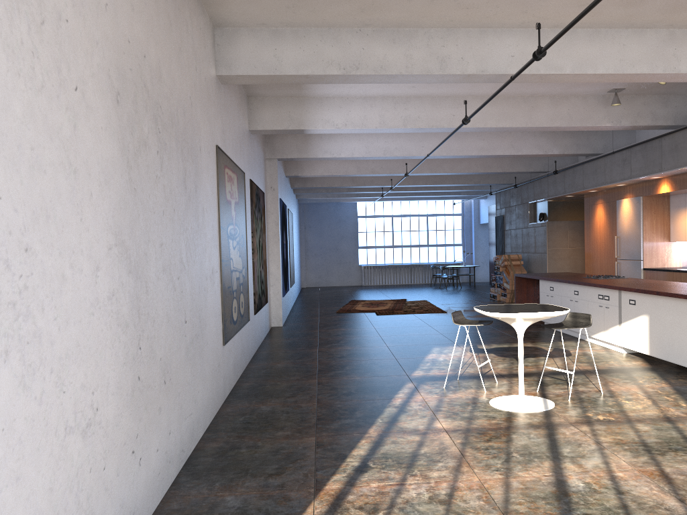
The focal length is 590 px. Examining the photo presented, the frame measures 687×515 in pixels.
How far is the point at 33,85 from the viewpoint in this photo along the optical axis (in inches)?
88.2

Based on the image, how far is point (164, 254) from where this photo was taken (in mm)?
4047

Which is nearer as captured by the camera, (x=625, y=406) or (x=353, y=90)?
(x=625, y=406)

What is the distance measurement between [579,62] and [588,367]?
3.66 meters

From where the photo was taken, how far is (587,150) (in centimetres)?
1266

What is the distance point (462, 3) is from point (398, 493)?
4.63 meters

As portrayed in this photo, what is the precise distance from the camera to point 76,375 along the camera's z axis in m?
2.54

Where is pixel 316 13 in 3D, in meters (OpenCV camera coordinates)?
(-0.53, -2.61, 6.03)

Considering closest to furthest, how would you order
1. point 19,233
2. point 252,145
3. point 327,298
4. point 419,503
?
point 19,233
point 419,503
point 252,145
point 327,298

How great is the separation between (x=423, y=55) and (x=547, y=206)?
9.74 metres

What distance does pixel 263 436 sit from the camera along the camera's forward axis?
5043 mm

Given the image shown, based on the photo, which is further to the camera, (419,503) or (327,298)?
(327,298)

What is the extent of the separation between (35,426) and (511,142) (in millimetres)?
11653

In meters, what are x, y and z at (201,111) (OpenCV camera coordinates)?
(-1.55, -1.47, 5.49)

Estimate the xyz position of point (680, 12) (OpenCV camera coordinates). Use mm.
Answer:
(3283, -2721, 6260)

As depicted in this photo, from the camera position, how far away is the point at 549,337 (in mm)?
9930

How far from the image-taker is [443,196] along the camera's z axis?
24.1 metres

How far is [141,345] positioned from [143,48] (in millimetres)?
1825

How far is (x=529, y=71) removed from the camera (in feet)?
21.7

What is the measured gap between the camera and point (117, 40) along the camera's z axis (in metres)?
3.21

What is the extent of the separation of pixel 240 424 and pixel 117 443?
243 centimetres

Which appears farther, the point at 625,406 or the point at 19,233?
the point at 625,406

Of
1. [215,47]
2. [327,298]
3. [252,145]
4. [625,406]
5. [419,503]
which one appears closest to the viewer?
[419,503]
